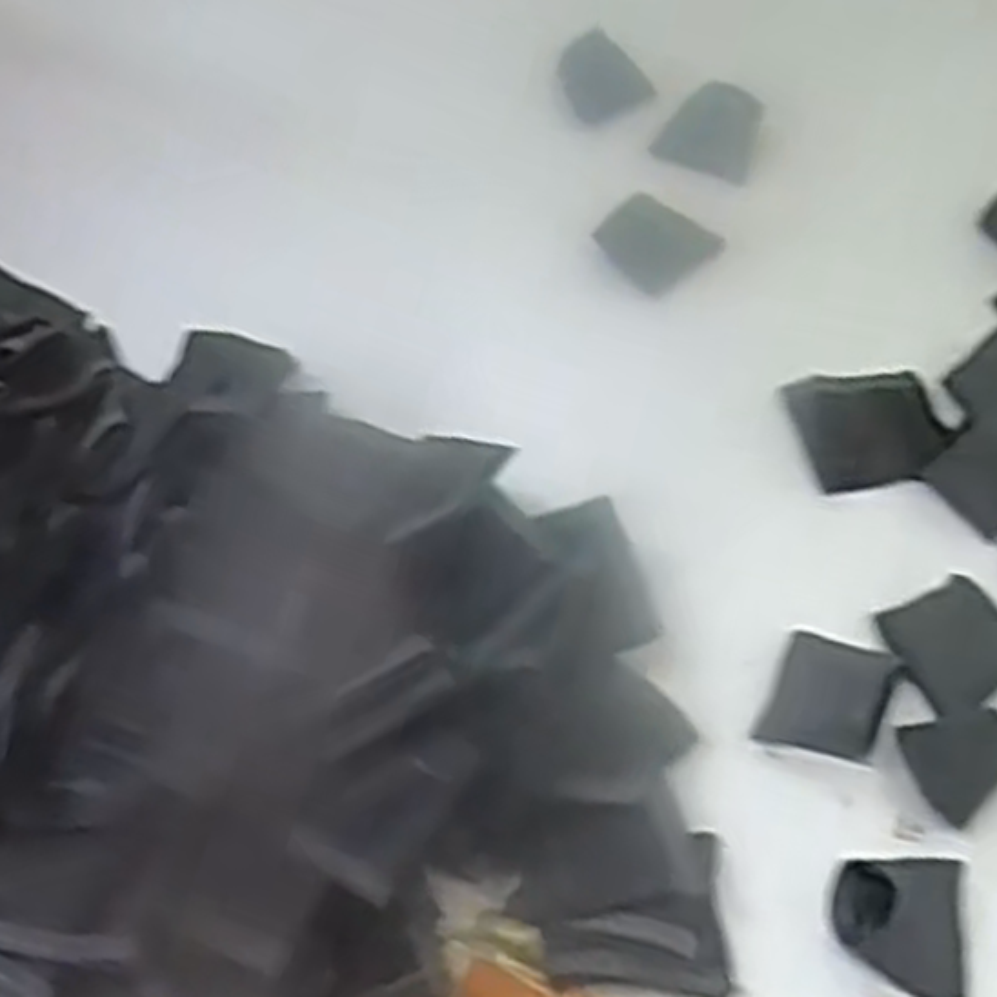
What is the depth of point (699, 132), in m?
0.595
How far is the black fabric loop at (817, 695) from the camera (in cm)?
44.4
